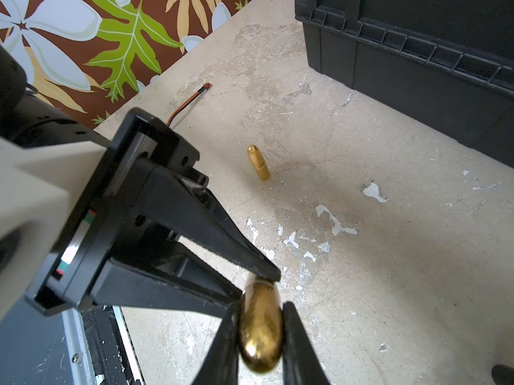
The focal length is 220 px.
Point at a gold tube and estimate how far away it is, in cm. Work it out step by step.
Pixel: (260, 330)
Opposite edges: (239, 322), (282, 322)
Span in pixels = 282 - 239 = 43 px
Real span ~ 1.5 cm
Depth = focal length * real span / span in pixels = 220 * 1.5 / 43 = 7.7 cm
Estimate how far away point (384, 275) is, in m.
0.254
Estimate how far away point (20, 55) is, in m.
0.427
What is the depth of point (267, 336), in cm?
7.1
